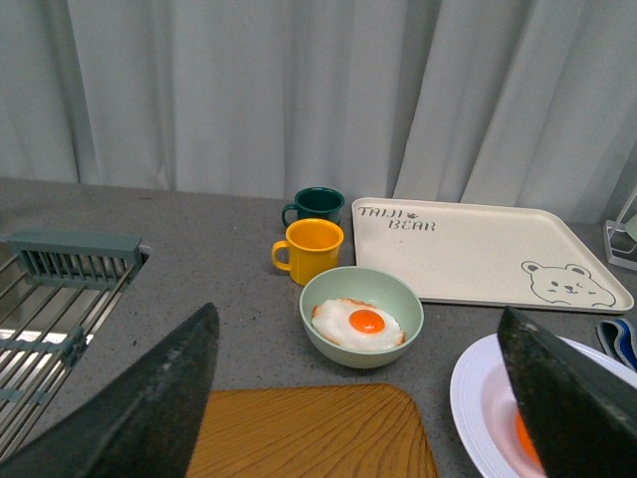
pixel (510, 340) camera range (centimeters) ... 9
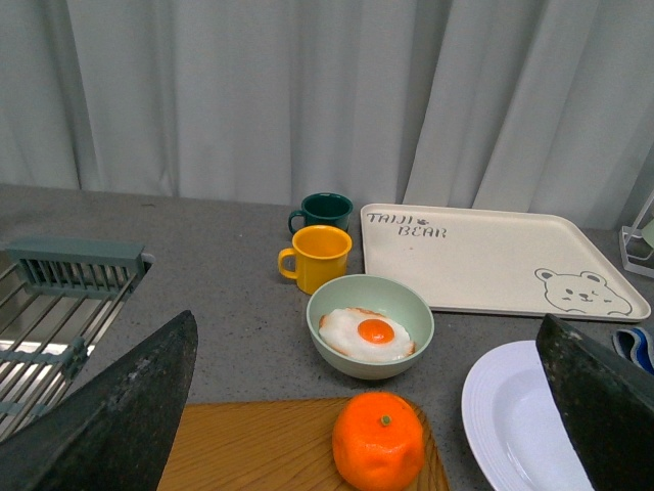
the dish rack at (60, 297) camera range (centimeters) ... 61
